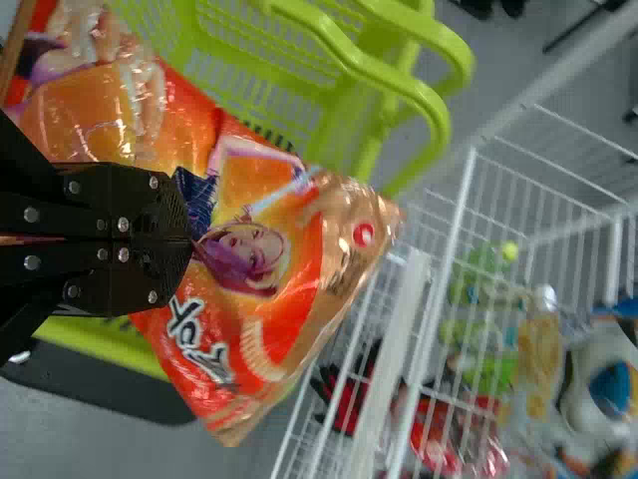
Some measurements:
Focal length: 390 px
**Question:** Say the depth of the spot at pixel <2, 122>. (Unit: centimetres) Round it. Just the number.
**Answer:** 9

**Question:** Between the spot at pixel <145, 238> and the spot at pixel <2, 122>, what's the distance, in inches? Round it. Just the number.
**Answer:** 2

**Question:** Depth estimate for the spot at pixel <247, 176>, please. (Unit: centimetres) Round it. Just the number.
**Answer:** 21

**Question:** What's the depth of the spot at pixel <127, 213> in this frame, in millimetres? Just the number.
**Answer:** 131

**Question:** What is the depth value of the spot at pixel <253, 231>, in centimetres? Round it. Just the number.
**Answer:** 20

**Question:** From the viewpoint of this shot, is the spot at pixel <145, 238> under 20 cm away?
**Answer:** yes

